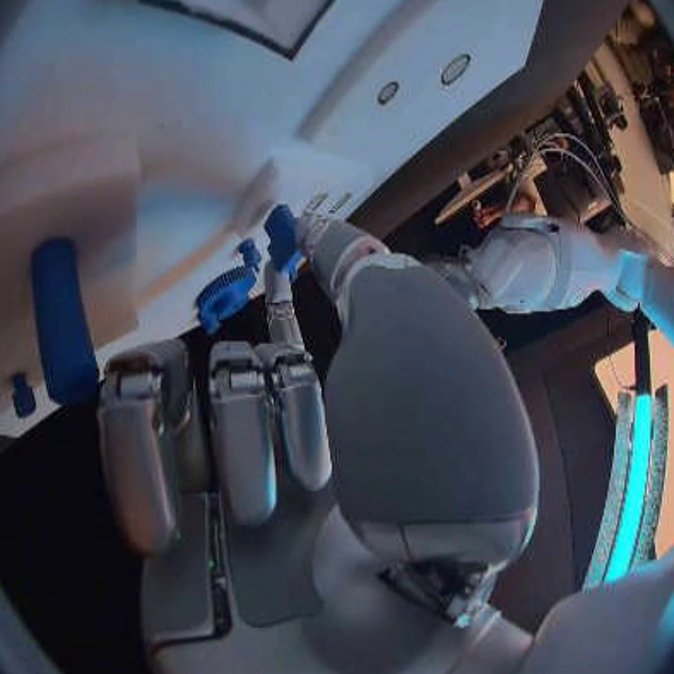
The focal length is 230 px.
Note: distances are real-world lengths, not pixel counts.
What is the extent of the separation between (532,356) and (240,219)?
113.65 inches

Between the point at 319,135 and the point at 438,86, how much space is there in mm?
85

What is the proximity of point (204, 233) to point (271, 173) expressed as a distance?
48mm

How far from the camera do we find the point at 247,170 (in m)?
0.094

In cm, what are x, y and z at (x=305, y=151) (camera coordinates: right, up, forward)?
(-1.7, 7.9, 10.7)

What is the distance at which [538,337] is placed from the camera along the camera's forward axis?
2.005 m

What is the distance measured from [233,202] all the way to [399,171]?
19.0 centimetres

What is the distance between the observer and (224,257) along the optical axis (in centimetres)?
16.0

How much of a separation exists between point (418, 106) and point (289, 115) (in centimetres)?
9.3

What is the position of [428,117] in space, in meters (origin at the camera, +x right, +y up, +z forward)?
(0.070, 0.132, 0.134)

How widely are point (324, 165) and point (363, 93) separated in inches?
1.90

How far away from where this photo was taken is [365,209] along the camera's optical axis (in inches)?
11.33

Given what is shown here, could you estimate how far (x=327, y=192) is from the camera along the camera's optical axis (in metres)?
0.160

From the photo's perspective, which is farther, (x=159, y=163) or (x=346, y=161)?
(x=346, y=161)

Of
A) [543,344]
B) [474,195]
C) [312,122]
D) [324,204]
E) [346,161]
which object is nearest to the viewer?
[312,122]

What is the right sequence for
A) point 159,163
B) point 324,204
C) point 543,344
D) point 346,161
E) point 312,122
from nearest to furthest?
point 159,163
point 312,122
point 346,161
point 324,204
point 543,344

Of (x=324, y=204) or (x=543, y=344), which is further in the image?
(x=543, y=344)

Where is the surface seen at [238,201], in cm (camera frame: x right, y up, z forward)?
(-5.4, 5.9, 11.0)

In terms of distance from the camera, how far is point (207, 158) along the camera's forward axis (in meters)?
0.072

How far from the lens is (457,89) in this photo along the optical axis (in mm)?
113

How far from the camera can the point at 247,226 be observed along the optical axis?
129mm

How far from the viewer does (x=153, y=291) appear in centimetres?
12.1
